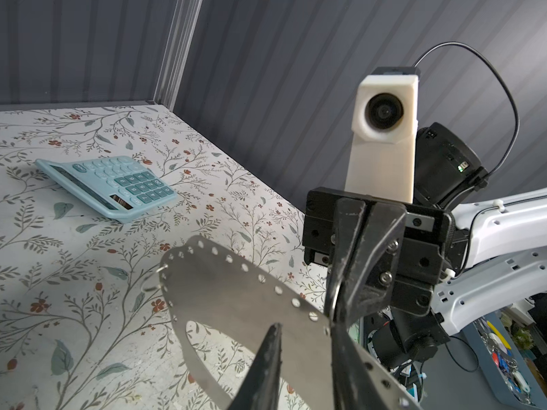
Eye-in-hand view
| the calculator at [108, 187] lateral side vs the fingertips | Left. |
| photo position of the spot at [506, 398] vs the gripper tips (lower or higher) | Lower. |
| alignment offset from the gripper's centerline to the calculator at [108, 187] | Left 29.4 cm and down 4.6 cm. |
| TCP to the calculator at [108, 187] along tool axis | 26.4 cm. |
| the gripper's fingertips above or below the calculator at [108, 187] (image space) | Below. |
